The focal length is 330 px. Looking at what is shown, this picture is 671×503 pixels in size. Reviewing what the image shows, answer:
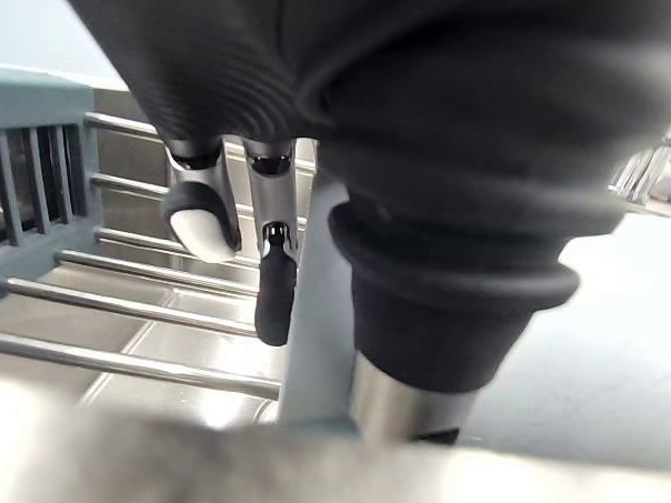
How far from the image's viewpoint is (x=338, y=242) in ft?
0.23

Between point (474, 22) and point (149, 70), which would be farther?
point (149, 70)

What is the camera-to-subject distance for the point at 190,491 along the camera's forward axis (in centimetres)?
6.1

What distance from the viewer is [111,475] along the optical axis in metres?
0.06

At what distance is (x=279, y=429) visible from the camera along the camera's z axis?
78 mm

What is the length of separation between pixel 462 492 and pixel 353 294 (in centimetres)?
4.8

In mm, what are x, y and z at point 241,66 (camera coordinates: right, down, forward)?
(-17, -34, 64)

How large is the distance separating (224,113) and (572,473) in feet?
0.38

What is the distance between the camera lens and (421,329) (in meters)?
0.06

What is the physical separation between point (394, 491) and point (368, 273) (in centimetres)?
4.6

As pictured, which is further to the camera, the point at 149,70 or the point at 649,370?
the point at 649,370

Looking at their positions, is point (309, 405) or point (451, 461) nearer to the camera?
point (451, 461)

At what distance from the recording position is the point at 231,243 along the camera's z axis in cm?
13.3

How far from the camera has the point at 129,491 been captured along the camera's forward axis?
0.199 feet

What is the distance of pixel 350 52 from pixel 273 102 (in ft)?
0.08

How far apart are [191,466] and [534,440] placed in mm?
89

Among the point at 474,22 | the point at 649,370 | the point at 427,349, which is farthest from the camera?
the point at 649,370

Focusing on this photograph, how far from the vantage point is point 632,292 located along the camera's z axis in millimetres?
101

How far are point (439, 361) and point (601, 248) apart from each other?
0.267ft

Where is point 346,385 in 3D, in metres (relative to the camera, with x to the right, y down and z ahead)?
(0.003, 0.039, 0.099)

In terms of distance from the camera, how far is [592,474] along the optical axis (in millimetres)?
77

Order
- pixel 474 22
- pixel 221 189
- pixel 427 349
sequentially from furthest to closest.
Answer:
pixel 221 189
pixel 427 349
pixel 474 22

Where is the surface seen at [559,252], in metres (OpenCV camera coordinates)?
(0.043, 0.000, 0.064)
